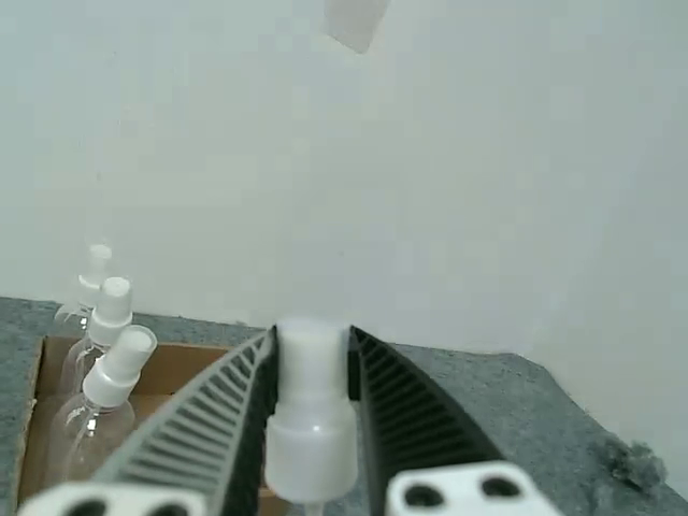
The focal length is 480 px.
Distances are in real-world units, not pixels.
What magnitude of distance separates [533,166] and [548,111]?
0.064m

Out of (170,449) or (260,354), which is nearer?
(170,449)

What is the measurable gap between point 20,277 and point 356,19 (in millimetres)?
385

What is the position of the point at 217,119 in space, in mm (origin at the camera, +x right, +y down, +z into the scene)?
(-114, -129, 444)

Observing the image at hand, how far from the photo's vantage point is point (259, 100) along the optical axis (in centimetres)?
44.8

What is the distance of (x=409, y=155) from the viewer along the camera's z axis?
1.713 feet

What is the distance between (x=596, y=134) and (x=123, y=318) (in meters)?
0.573

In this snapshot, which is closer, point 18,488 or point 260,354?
point 260,354

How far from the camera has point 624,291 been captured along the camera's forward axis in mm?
647

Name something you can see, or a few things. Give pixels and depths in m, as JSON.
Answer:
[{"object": "cardboard box", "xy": [172, 371], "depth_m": 0.407}]

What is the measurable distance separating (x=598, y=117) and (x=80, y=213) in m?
0.579

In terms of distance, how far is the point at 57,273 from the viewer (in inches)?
17.96

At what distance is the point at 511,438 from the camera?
0.546 metres

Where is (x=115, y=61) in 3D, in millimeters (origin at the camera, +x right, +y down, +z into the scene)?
(-184, -162, 394)

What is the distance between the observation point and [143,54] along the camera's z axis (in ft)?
1.310

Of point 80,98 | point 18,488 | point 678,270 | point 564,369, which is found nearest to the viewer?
point 18,488

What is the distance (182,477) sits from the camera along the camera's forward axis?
0.077 m

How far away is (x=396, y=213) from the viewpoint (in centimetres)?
55.1
